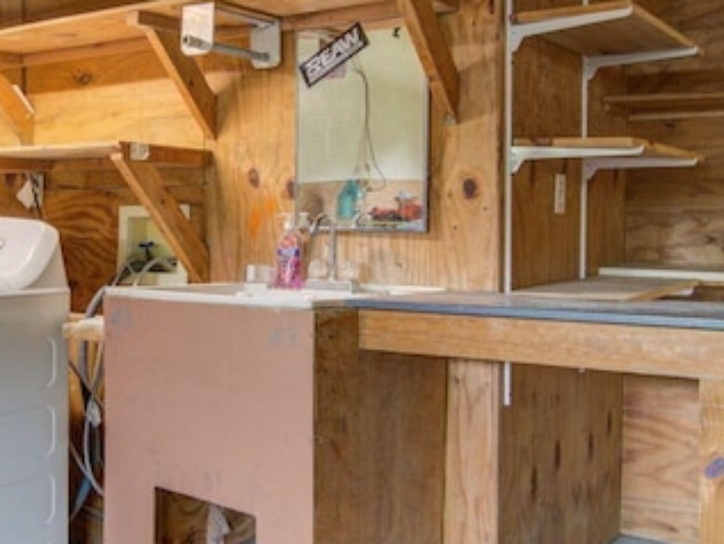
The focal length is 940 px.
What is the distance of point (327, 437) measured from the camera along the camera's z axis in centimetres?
196

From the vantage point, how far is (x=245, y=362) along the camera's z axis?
2.02m

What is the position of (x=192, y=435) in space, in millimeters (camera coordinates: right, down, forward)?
(-382, 368, 2106)

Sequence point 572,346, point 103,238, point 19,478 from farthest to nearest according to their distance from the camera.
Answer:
point 103,238 > point 19,478 > point 572,346

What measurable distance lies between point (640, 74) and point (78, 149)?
1917 mm

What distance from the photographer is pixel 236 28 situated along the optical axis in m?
2.70

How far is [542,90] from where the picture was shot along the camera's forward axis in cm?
264

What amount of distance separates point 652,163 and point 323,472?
4.89 feet

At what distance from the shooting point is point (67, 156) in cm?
280

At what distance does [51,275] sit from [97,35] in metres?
0.80

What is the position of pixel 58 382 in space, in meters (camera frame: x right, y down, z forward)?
(-0.83, 0.31, 2.51)

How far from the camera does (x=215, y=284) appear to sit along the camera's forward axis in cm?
267

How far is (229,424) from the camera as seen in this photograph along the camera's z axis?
2046 mm

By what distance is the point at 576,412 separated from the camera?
2.91 metres

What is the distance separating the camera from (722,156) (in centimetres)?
319

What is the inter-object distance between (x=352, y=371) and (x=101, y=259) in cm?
136

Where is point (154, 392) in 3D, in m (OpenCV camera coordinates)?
(-0.49, 0.28, 2.18)

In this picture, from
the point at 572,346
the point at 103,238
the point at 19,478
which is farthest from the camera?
the point at 103,238

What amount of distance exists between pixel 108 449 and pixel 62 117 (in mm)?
1331

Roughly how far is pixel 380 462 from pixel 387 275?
0.57m

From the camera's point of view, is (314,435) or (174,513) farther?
(174,513)

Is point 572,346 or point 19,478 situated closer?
point 572,346

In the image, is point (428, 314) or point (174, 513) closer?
point (428, 314)
